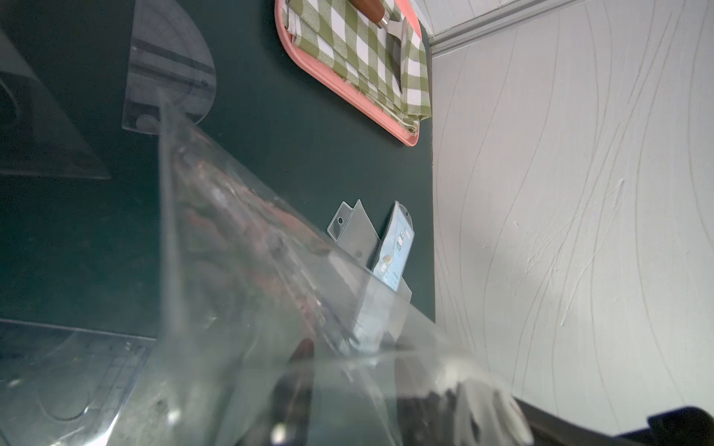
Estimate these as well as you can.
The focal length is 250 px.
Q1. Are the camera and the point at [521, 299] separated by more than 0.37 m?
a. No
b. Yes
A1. b. Yes

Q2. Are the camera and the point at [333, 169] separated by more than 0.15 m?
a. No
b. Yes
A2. b. Yes

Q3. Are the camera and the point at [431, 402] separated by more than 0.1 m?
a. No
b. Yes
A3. a. No

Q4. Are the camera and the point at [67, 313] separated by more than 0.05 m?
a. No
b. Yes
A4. b. Yes

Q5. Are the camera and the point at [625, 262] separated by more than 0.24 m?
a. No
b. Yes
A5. b. Yes

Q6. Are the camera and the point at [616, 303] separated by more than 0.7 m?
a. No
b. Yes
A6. a. No

